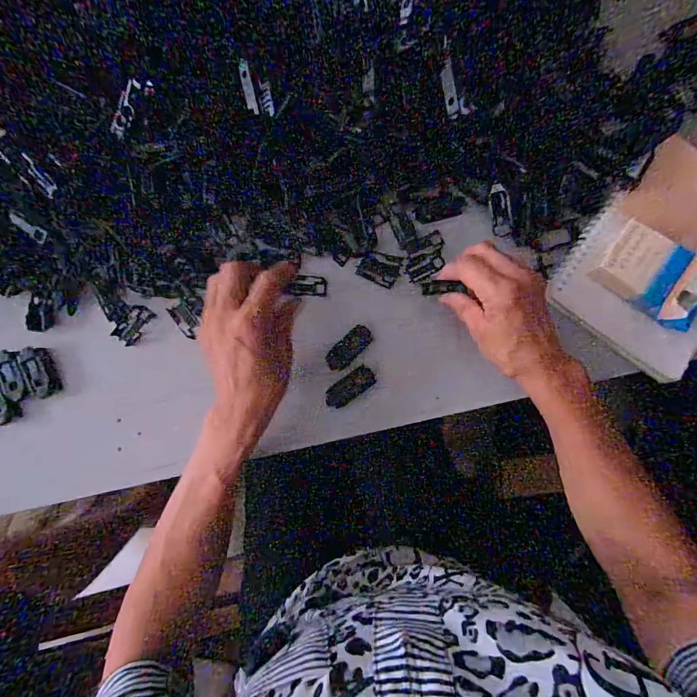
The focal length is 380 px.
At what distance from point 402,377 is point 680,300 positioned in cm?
25.4

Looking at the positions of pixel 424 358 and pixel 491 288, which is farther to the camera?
pixel 424 358

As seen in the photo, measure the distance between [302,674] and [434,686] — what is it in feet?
0.24

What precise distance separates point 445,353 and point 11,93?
0.44 metres

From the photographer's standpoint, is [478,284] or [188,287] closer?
[478,284]

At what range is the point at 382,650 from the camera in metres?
0.23

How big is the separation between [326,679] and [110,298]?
35.7 cm

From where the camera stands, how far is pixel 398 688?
0.21 m

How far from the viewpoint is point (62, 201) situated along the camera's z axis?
13.79 inches

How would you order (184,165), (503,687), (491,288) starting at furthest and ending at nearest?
(184,165)
(491,288)
(503,687)

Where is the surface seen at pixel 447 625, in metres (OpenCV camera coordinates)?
(0.062, 0.173, 0.238)

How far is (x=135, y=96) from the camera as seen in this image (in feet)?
1.05

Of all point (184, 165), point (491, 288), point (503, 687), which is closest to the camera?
point (503, 687)

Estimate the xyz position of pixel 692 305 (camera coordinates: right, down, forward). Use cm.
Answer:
(30.5, -3.8, 33.7)

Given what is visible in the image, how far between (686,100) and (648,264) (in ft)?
0.66

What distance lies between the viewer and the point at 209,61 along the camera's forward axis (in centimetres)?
32.3

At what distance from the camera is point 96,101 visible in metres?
0.32

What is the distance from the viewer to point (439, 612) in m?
0.25

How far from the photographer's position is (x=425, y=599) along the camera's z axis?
0.26 metres

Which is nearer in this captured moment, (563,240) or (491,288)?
(491,288)

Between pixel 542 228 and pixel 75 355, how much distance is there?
1.585ft

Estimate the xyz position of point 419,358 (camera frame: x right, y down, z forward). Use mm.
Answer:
(69, 10, 373)

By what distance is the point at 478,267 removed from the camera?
30.7 cm
